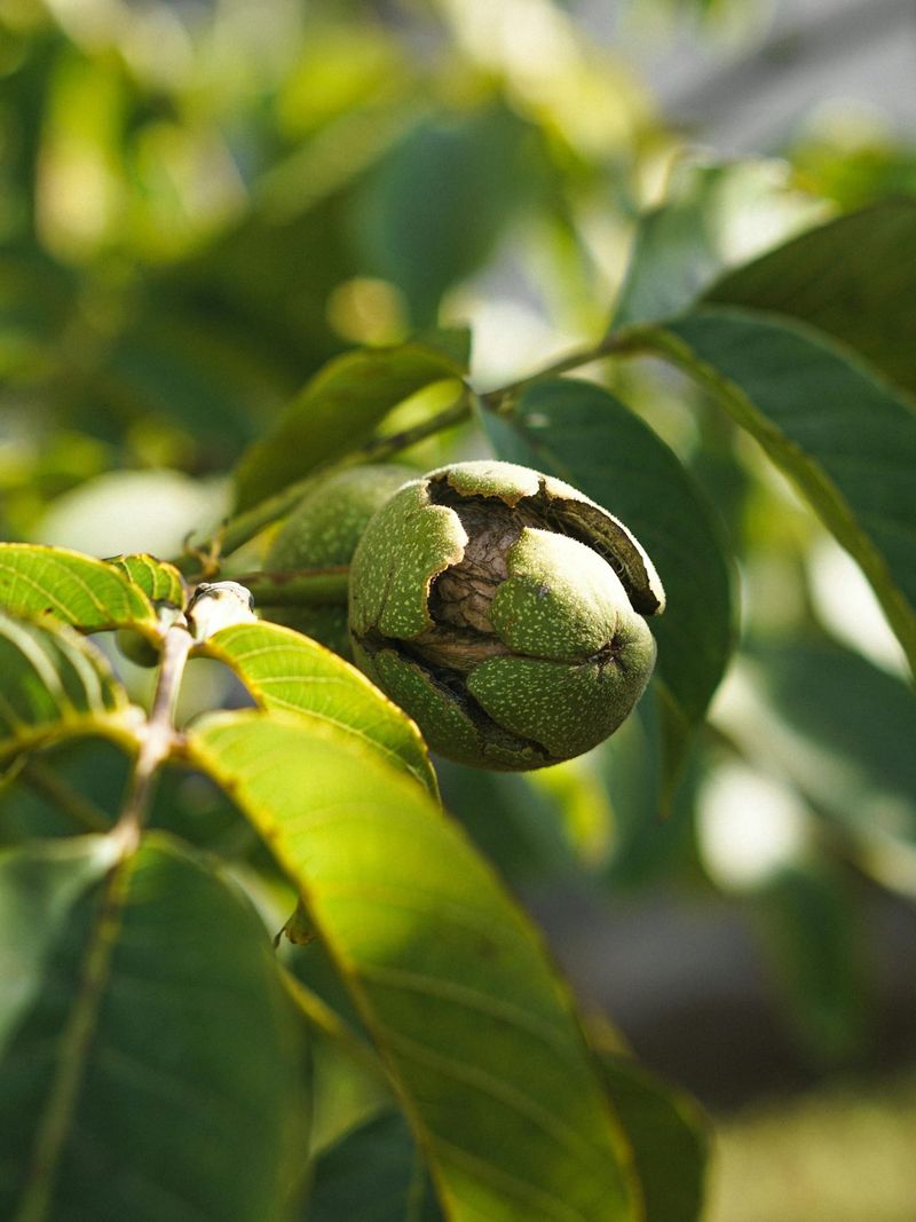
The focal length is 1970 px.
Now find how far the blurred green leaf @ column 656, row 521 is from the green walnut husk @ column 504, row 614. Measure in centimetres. about 6.1 cm
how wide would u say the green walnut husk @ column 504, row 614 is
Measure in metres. about 0.048 m
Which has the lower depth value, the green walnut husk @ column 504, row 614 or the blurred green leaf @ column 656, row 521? the green walnut husk
